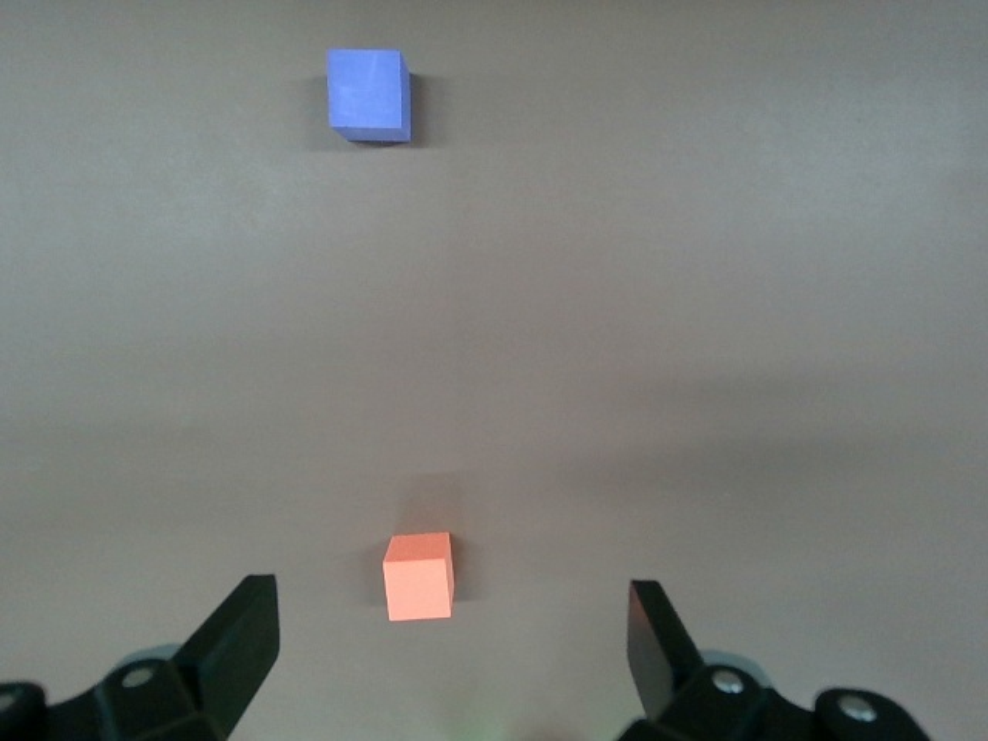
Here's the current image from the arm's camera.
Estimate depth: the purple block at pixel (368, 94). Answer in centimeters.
48.5 cm
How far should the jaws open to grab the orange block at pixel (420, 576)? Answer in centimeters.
6.7 cm
